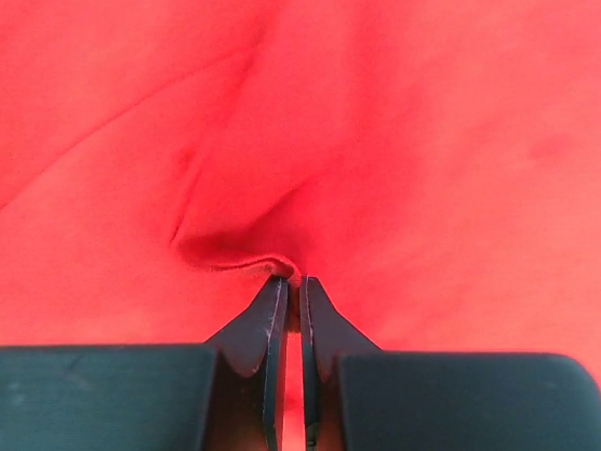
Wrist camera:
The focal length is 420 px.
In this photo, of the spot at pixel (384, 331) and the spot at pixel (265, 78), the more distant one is the spot at pixel (384, 331).
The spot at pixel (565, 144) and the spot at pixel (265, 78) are 0.12 m apart.
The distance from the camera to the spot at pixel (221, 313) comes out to 0.17 m.
